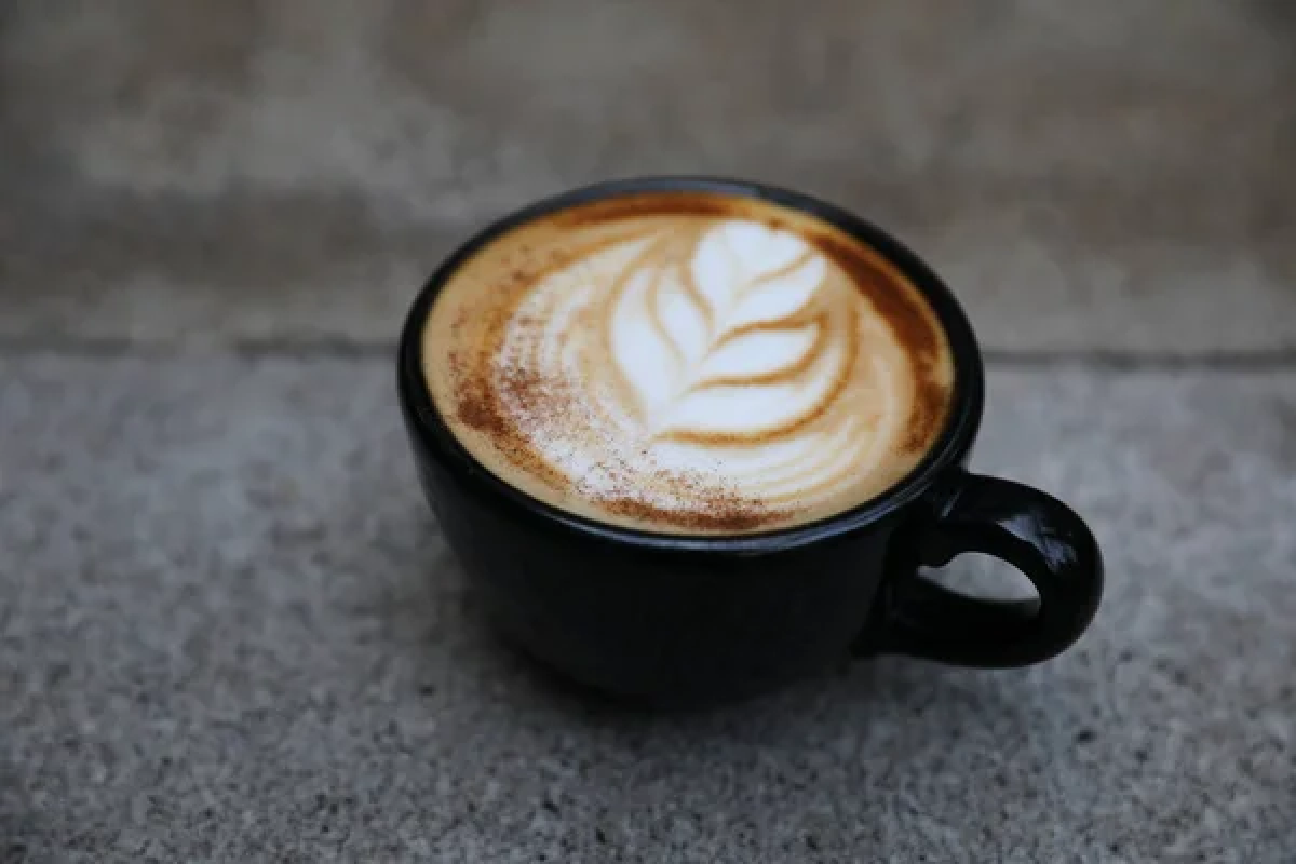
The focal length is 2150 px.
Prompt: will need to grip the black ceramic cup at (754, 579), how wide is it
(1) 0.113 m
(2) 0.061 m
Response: (1) 0.113 m

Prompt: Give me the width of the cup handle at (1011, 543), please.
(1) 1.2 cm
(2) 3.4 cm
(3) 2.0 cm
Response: (2) 3.4 cm

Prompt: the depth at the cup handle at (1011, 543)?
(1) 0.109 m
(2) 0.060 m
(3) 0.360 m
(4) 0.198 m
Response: (3) 0.360 m

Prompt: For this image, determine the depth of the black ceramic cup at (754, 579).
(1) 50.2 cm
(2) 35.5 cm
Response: (2) 35.5 cm

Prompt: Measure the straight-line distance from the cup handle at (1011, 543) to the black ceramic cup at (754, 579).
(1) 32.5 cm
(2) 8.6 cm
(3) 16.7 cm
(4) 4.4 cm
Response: (4) 4.4 cm

